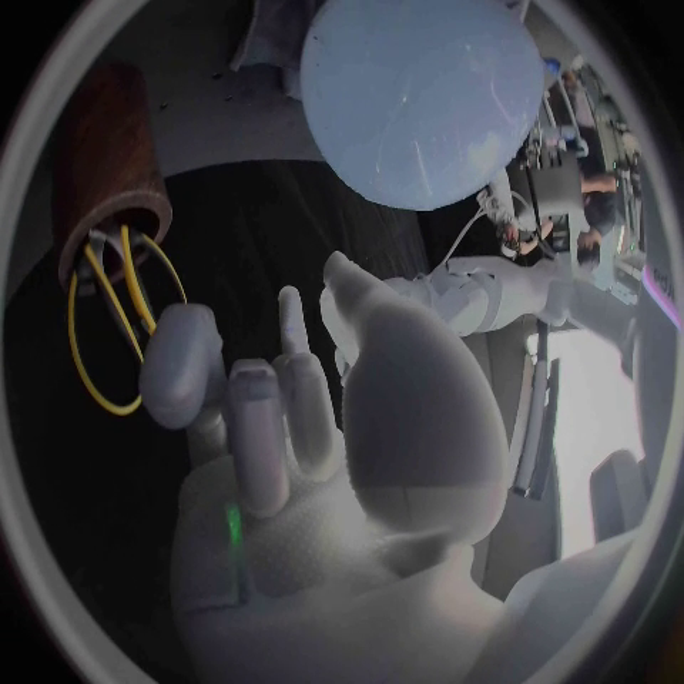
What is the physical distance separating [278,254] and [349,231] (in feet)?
1.662

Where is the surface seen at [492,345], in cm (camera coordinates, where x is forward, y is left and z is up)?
(179.4, -181.3, -3.9)

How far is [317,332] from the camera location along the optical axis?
788 mm

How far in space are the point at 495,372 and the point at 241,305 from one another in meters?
2.191

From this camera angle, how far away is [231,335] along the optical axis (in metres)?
0.519

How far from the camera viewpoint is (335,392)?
858mm

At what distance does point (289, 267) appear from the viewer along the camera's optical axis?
68.8 centimetres

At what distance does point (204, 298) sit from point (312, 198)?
600 millimetres

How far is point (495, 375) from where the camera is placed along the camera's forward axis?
1.528 metres

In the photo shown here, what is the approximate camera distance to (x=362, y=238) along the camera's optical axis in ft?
3.580

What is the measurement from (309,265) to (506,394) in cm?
186.2

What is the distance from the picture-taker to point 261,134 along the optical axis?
207mm

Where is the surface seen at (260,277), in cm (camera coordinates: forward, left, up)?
(59.3, 25.6, 17.2)

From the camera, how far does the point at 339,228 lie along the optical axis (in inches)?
36.55
